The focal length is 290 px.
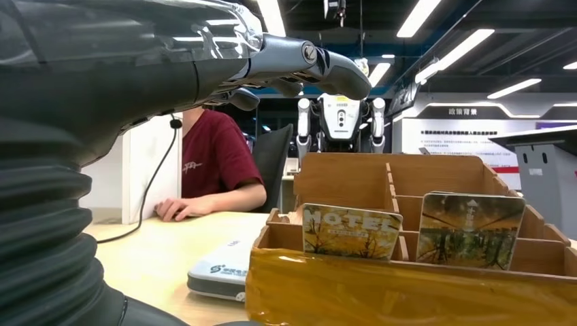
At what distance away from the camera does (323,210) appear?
156mm

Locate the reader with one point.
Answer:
(220, 268)

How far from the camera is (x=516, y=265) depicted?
17.7cm

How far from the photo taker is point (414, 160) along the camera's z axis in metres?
0.281
